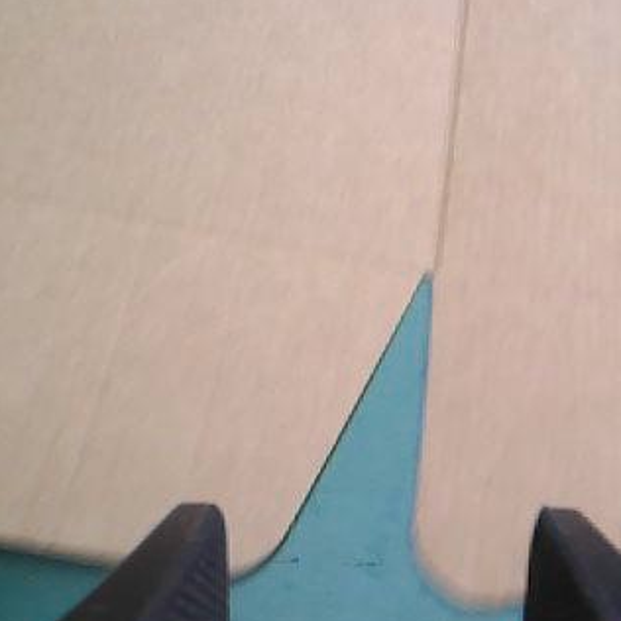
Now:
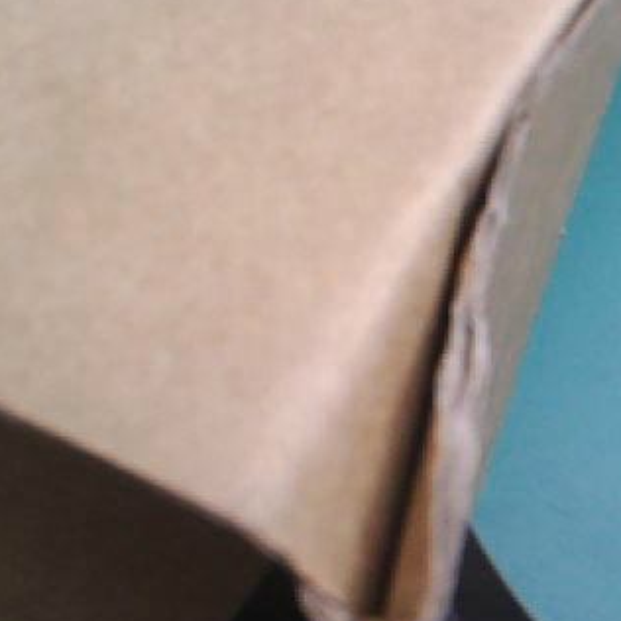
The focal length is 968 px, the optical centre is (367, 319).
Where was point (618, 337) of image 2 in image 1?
out of view
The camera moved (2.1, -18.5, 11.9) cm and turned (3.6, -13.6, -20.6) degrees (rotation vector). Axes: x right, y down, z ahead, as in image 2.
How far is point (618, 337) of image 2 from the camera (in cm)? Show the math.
Match in image 1: out of view, so can't triangulate
Estimated depth ≈ 29.8 cm
